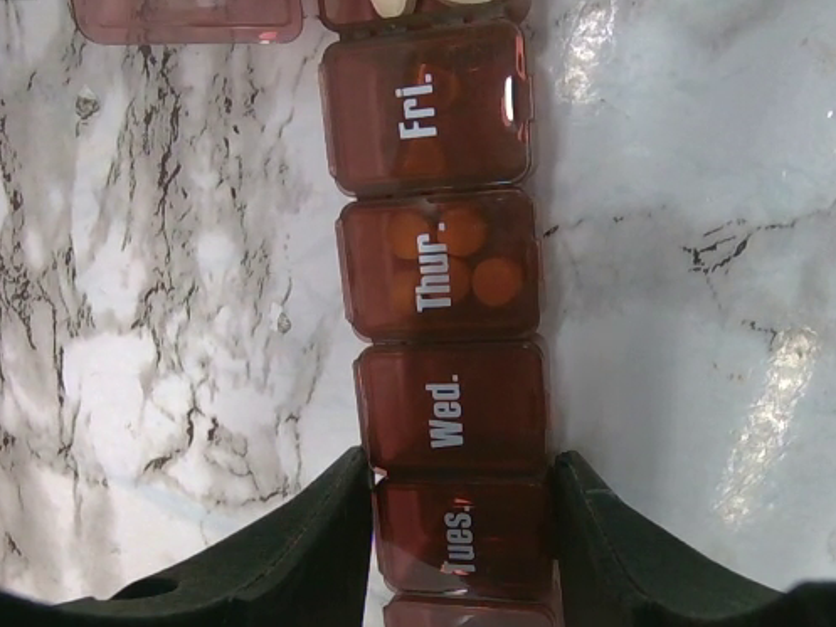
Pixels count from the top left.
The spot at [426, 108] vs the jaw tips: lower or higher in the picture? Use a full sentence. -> In the picture, the spot at [426, 108] appears higher than the jaw tips.
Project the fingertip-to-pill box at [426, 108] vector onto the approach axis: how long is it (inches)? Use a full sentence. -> In the gripper's forward direction, the gap from the tips to the pill box at [426, 108] measures 1.2 inches.
